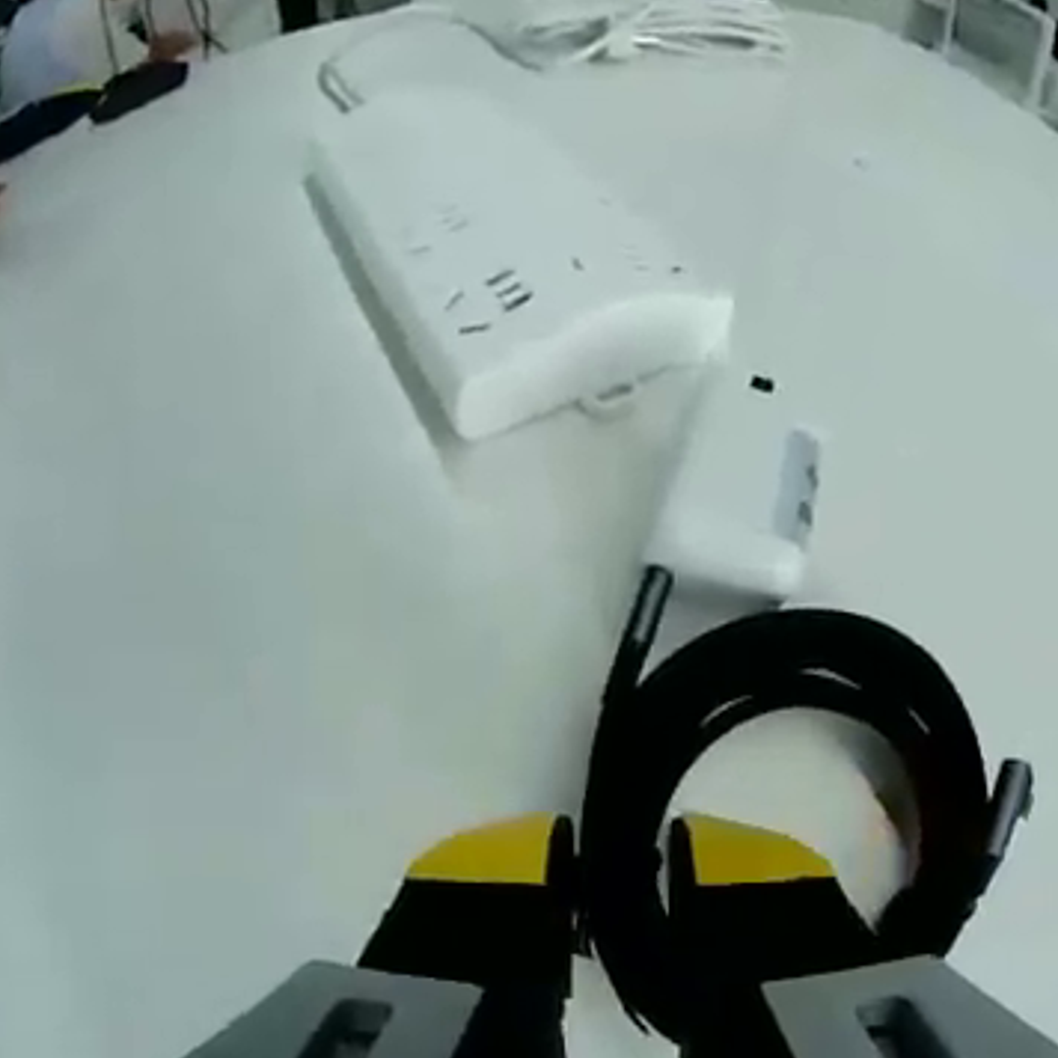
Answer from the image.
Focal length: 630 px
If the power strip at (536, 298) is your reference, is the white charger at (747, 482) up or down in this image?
Down
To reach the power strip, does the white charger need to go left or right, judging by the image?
Left
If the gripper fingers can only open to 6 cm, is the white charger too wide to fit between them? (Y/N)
N
